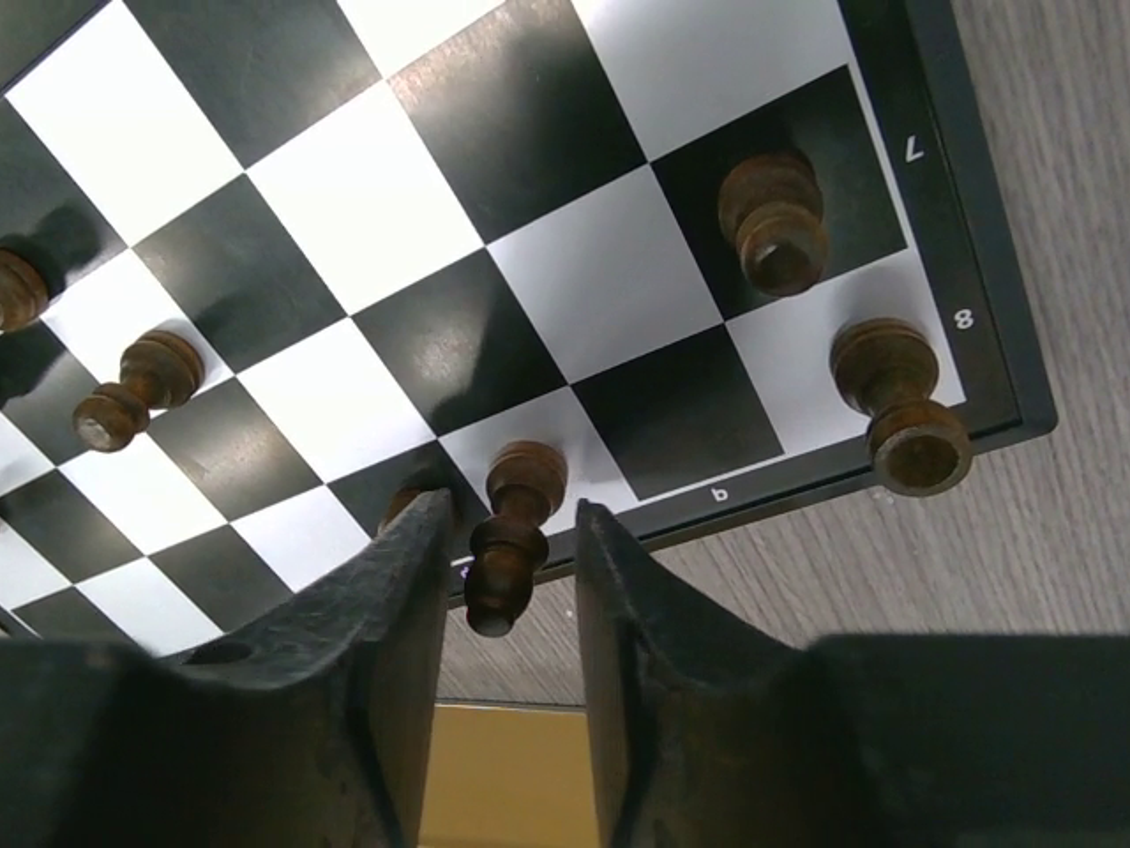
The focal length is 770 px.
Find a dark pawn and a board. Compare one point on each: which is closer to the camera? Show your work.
Dark pawn: at (163, 371), depth: about 15.5 cm
Board: at (361, 189), depth: about 13.3 cm
Compare the depths: 13.3 < 15.5
Closer: board
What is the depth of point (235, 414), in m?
0.17
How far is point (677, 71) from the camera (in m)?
0.12
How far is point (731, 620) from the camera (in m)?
0.09
